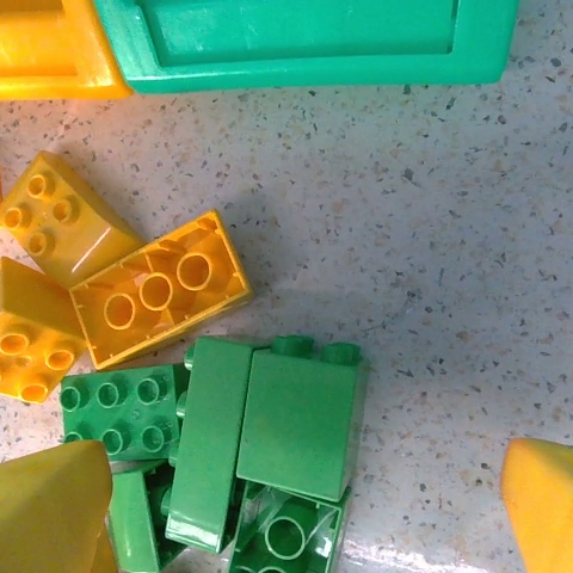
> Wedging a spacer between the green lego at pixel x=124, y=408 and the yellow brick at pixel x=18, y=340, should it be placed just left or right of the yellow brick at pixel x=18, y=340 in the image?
Right.
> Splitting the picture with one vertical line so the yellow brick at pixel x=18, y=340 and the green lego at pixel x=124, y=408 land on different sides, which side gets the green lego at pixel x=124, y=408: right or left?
Right.
